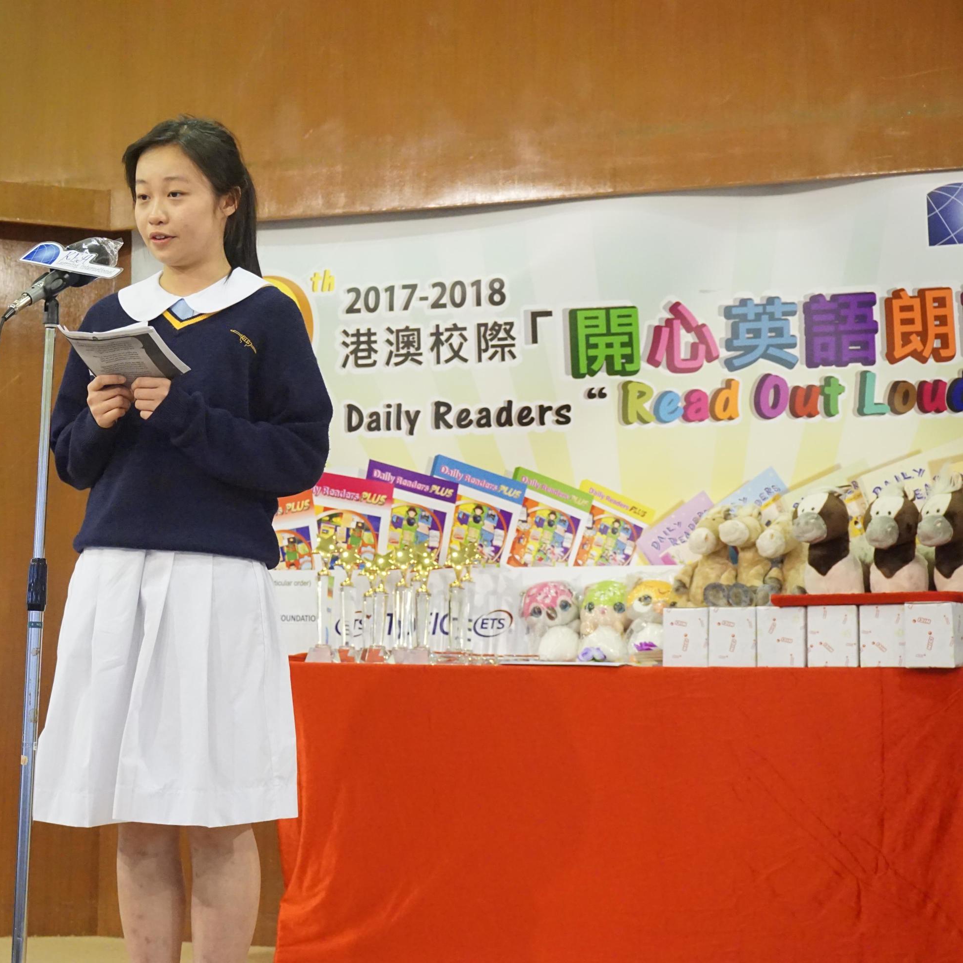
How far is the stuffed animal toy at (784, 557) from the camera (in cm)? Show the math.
Edges: (785, 509), (794, 594)
Physical span ~ 16.5 cm
Span in pixels = sqrt((794 - 785)**2 + (594 - 509)**2) = 85 px
Focal length ~ 2520 px
Distance from the camera = focal length * physical span / span in pixels = 2520 * 16.5 / 85 = 489.2 cm
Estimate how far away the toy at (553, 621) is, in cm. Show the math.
Edges: (550, 581), (550, 661)
Physical span ~ 16.3 cm
Span in pixels = 661 - 581 = 80 px
Distance from the camera = focal length * physical span / span in pixels = 2520 * 16.3 / 80 = 513.5 cm
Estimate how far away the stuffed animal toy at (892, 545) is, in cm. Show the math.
Edges: (891, 484), (902, 592)
Physical span ~ 20.8 cm
Span in pixels = sqrt((902 - 891)**2 + (592 - 484)**2) = 109 px
Distance from the camera = focal length * physical span / span in pixels = 2520 * 20.8 / 109 = 480.9 cm
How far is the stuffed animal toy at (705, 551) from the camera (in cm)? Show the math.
Edges: (724, 508), (677, 607)
Physical span ~ 21.6 cm
Span in pixels = sqrt((724 - 677)**2 + (607 - 508)**2) = 110 px
Distance from the camera = focal length * physical span / span in pixels = 2520 * 21.6 / 110 = 494.8 cm
